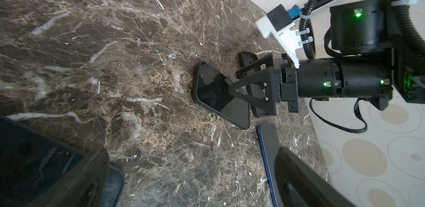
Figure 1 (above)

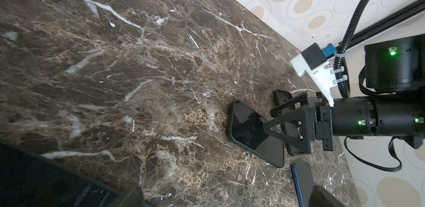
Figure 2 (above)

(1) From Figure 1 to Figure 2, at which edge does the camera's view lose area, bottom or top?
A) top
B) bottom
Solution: B
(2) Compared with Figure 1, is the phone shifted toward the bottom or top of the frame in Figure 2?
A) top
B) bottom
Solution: B
